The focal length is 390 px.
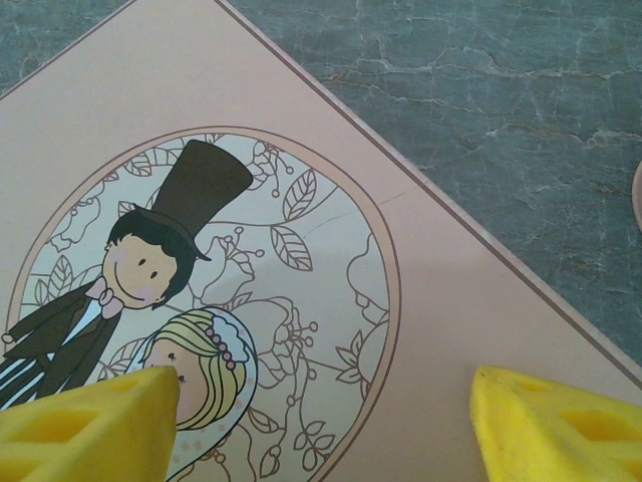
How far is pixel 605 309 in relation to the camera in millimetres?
173

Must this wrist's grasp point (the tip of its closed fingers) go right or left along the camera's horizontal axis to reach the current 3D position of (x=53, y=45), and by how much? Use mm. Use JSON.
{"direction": "left", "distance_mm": 194}

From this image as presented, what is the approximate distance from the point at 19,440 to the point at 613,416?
0.101m

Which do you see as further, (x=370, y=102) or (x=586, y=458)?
(x=370, y=102)

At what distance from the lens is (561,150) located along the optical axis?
19.9cm

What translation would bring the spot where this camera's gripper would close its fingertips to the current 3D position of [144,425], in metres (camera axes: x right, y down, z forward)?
(-0.036, 0.002, -0.016)

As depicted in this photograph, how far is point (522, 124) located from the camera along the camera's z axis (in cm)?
20.6

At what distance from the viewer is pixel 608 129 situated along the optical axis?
0.652ft

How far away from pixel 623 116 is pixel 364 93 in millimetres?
135

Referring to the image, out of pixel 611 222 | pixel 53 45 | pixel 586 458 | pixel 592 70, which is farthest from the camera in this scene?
pixel 53 45

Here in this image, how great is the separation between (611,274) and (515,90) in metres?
0.107

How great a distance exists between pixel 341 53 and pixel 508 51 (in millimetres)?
96

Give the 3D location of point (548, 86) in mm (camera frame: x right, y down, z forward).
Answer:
(121, -82, 211)

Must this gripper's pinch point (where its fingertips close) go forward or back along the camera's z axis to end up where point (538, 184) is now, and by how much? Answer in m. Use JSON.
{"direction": "forward", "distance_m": 0.102}

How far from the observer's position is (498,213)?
194mm

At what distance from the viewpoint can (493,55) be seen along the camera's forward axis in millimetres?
222

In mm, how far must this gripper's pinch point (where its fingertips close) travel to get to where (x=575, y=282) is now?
143

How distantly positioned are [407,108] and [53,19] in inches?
10.57

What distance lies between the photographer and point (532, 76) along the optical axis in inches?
8.43

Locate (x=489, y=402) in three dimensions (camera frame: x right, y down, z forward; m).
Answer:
(0.036, 0.036, 0.086)

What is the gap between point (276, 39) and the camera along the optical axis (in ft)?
0.814

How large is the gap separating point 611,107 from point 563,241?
0.262 ft

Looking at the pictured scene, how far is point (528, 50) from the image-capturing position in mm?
220

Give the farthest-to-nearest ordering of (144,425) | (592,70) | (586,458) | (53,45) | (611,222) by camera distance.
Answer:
(53,45) → (592,70) → (611,222) → (144,425) → (586,458)

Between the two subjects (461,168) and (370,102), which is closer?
(461,168)

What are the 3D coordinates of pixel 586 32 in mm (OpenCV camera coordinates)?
(146, -115, 218)

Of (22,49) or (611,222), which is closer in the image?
(611,222)
